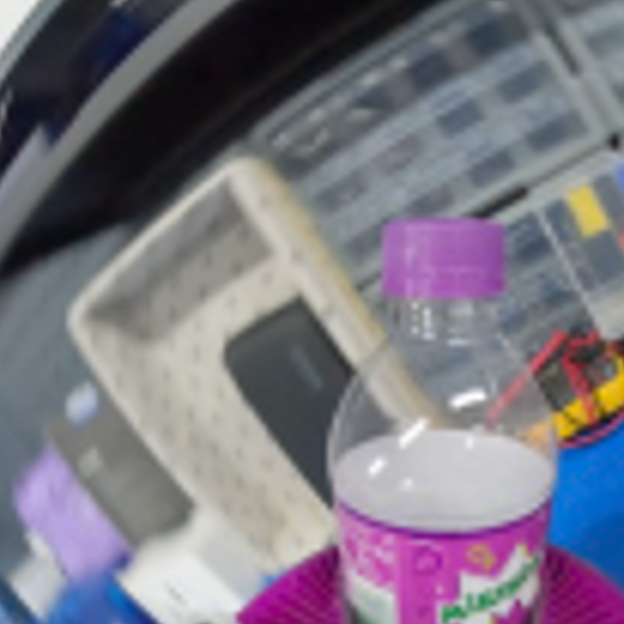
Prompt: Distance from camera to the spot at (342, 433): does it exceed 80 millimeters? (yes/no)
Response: yes

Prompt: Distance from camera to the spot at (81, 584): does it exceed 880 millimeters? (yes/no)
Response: no

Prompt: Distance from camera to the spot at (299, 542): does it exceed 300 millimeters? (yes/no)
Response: yes

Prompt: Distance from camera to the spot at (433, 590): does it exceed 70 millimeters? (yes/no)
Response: yes

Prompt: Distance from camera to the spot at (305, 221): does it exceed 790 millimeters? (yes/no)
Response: no

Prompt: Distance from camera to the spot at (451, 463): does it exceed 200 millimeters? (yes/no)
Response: no

